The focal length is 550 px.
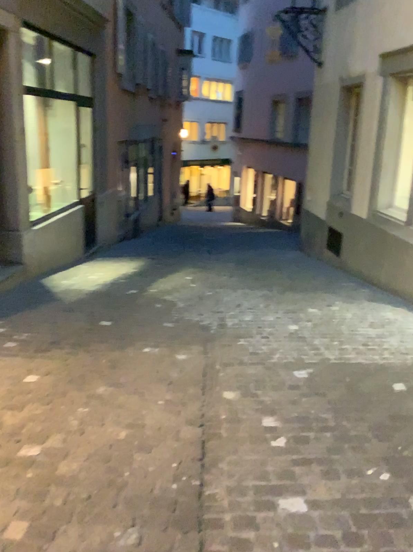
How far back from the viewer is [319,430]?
2.85m

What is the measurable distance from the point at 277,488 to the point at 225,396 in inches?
38.0

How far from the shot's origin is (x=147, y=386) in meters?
3.32

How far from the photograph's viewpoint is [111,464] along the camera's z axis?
2405 millimetres

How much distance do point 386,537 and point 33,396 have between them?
195 cm

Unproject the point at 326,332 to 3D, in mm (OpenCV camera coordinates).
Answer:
(1017, 470, 4647)

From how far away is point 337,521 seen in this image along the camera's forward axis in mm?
2087

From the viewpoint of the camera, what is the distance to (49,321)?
4596 millimetres

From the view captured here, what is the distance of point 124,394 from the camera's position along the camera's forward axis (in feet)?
10.4

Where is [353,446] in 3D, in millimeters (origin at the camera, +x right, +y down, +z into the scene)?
(711, 825, 2679)

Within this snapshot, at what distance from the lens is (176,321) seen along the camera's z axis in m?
4.89

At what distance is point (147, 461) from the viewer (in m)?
2.45

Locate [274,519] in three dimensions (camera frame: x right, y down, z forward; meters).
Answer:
(0.26, 0.92, 2.10)

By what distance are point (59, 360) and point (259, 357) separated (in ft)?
4.58

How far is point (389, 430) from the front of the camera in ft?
9.31
